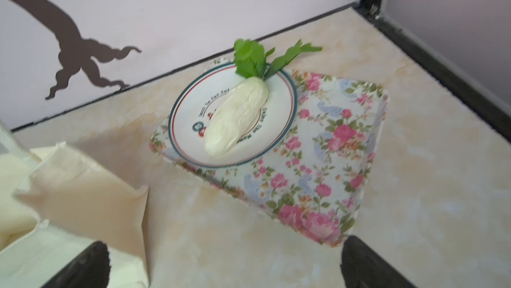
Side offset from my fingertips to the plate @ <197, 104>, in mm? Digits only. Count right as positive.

-51

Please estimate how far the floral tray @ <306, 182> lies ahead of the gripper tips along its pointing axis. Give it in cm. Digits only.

16.1

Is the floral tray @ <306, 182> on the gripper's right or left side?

right

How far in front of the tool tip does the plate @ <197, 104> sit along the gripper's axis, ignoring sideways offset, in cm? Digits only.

31.1

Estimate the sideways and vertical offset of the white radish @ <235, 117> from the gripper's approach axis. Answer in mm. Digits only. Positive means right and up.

(10, -53)

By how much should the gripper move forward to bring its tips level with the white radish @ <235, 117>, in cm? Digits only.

22.0

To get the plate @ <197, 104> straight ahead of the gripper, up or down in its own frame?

down

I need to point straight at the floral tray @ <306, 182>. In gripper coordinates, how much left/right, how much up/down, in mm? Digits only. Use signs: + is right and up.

(95, -104)

